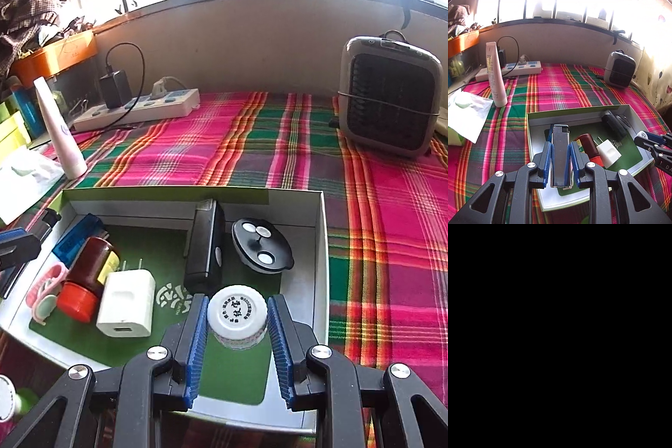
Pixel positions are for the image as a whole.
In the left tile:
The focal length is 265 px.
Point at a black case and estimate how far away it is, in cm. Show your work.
Position in the image: (205, 248)
Endpoints: (188, 246), (220, 248)
Size in pixels = √((220 − 188)² + (248 − 246)²) = 32 px
Actual size ≈ 2.1 cm
Depth = focal length × actual size / size in pixels = 265 × 2.1 / 32 = 17.4 cm
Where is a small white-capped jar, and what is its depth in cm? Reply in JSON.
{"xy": [236, 321], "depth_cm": 10.9}
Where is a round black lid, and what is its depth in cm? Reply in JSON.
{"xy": [262, 246], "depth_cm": 16.8}
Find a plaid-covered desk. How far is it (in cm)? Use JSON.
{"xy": [431, 248], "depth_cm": 17.2}
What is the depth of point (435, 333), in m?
0.128
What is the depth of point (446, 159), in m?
0.257
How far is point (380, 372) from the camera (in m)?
0.069
